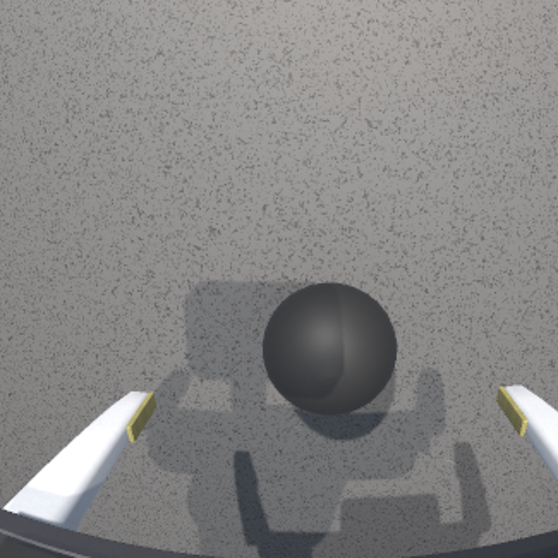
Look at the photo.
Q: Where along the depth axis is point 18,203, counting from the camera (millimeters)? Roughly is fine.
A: 198 mm
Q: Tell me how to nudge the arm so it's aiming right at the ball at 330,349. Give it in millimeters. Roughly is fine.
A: right by 2 mm and up by 6 mm
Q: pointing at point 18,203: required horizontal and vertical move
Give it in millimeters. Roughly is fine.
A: left by 172 mm and up by 54 mm
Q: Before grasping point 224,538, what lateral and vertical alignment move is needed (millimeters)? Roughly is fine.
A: left by 69 mm and down by 169 mm
